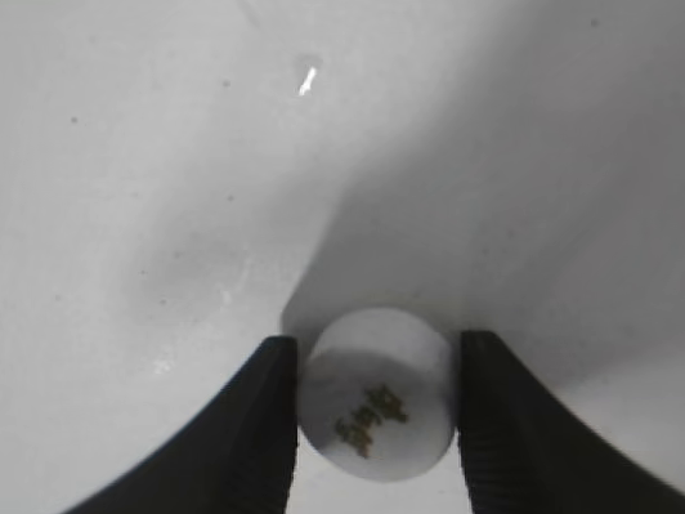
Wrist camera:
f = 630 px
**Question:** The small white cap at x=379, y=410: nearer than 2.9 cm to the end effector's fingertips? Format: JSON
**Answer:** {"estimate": true}

